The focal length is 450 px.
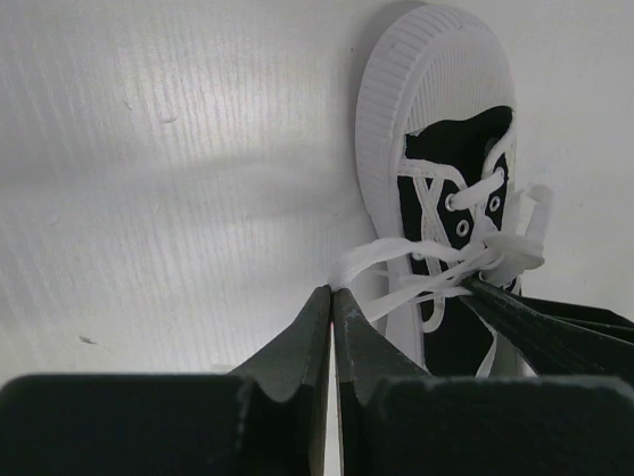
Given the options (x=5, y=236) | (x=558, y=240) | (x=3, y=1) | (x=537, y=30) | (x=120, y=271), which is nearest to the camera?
(x=3, y=1)

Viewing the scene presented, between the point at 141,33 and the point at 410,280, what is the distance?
0.165 meters

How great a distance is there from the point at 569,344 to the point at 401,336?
4.44 inches

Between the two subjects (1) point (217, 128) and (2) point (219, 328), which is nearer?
(1) point (217, 128)

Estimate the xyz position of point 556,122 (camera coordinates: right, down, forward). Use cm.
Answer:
(17.2, -8.3, 31.4)

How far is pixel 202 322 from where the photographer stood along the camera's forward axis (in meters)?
0.226

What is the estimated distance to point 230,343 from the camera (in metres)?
0.240

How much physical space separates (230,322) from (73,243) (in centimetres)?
8.5

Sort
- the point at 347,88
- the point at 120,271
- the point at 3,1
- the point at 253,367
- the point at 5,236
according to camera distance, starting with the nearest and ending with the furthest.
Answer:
the point at 253,367, the point at 3,1, the point at 5,236, the point at 120,271, the point at 347,88

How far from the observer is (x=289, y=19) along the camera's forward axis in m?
0.194

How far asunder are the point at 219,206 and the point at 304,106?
6.2cm

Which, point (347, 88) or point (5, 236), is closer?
point (5, 236)

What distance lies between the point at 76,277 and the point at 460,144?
184mm

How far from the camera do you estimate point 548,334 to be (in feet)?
0.584

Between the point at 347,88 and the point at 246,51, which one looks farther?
the point at 347,88

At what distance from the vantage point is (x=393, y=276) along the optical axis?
0.251 meters

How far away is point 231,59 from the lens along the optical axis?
188 millimetres

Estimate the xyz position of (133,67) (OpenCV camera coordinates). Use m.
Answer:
(-0.069, -0.064, 0.171)

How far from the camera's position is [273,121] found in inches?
8.13

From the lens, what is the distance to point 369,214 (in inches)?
9.80

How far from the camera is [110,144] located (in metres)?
0.177

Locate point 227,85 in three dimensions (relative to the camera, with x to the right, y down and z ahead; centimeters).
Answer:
(-3.8, -6.4, 19.1)
